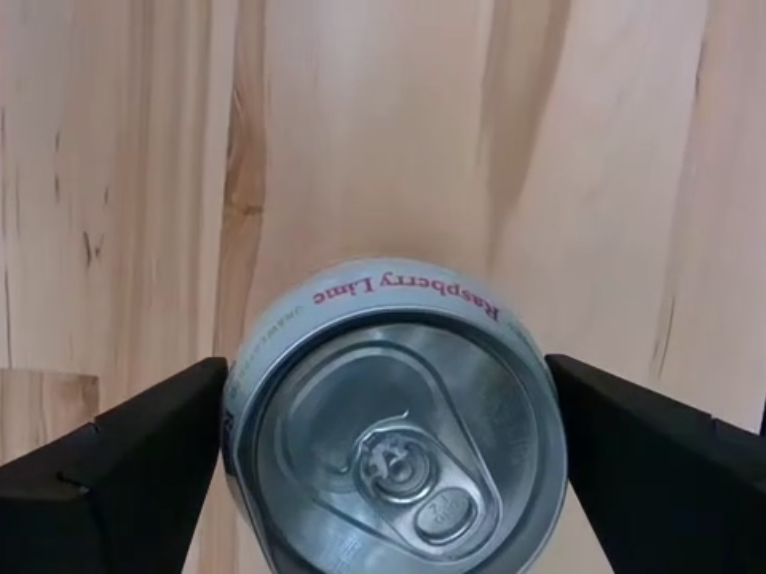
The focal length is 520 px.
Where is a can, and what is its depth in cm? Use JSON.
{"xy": [393, 436], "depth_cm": 8.8}
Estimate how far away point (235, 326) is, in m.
0.196
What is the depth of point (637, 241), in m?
0.195
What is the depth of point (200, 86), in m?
0.185
